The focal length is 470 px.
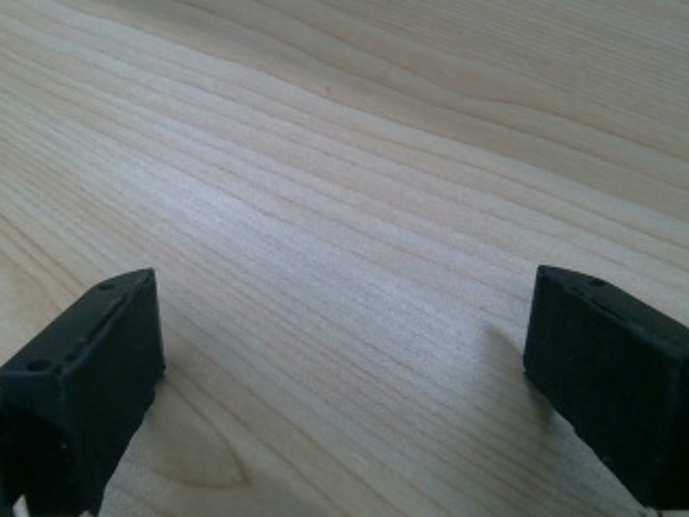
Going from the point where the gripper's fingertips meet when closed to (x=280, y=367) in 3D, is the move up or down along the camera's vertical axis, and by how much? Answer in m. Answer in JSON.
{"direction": "down", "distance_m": 0.017}

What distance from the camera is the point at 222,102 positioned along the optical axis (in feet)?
0.46

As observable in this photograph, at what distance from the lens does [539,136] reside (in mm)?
141

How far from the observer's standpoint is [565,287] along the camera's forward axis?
0.08 m

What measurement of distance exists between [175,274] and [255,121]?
0.175ft

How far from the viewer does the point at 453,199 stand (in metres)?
0.13

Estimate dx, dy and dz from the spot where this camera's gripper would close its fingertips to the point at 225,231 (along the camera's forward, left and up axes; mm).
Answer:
(5, 30, 13)

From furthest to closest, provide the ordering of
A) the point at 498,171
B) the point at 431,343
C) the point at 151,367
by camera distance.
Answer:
1. the point at 498,171
2. the point at 431,343
3. the point at 151,367

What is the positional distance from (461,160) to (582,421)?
0.08m

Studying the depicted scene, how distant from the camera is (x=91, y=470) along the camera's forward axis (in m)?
0.06

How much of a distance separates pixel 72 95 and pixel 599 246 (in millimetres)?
156

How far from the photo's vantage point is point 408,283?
114 millimetres

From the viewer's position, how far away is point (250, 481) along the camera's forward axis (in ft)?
0.30

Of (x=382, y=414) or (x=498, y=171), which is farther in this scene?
(x=498, y=171)

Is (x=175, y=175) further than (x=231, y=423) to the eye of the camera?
Yes

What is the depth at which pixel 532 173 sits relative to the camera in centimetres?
13.4

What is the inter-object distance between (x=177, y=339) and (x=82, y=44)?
11.2 cm

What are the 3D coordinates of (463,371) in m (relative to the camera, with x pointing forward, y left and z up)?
(0.105, -0.026, -0.025)

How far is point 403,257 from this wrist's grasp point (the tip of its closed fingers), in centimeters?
1.7

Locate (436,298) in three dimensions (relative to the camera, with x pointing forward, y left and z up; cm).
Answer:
(11.3, -2.1, -0.9)

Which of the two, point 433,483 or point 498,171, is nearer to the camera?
point 433,483

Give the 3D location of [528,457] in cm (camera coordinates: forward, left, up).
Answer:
(9.7, -3.7, -4.0)

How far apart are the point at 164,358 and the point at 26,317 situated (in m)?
0.04

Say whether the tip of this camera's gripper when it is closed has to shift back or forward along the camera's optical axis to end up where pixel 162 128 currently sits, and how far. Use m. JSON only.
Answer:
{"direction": "forward", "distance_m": 0.020}

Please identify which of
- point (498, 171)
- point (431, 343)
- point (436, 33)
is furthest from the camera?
point (436, 33)

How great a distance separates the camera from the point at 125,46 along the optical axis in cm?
14.9

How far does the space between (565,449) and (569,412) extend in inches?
0.90
